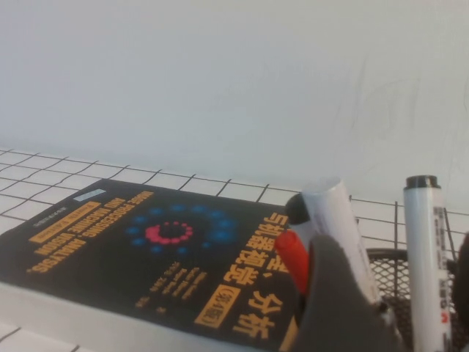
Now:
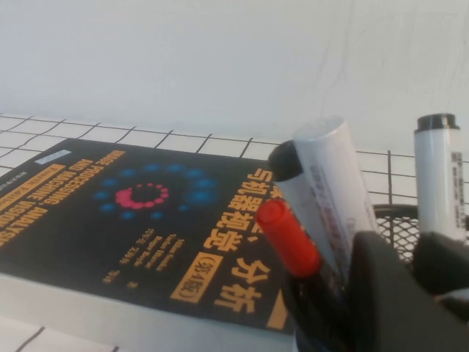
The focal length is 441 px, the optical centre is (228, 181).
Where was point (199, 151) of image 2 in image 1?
[219, 194]
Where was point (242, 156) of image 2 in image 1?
[259, 201]
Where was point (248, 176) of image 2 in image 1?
[265, 219]
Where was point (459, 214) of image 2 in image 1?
[440, 258]
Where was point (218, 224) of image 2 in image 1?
[237, 261]
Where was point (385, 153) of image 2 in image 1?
[392, 204]
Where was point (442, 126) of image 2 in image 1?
[426, 185]
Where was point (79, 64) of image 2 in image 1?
[114, 112]
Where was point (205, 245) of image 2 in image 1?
[225, 278]
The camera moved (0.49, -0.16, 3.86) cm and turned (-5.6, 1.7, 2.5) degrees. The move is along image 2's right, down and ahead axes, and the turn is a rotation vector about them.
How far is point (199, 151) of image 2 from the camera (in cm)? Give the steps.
Same point in image 1: (219, 194)
Lens distortion: small
Corrected for the turn = (219, 194) rotated by (5.6, -1.7, -2.5) degrees = (205, 152)
Shift in x = 205 − 199 = 6 px, too small to triangulate
Estimated depth ≈ 46.5 cm
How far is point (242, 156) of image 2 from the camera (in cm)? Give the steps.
Same point in image 1: (259, 201)
Lens distortion: small
Corrected for the turn = (259, 201) rotated by (5.6, -1.7, -2.5) degrees = (246, 157)
Shift in x = 246 − 242 = 4 px, too small to triangulate
Estimated depth ≈ 44.8 cm
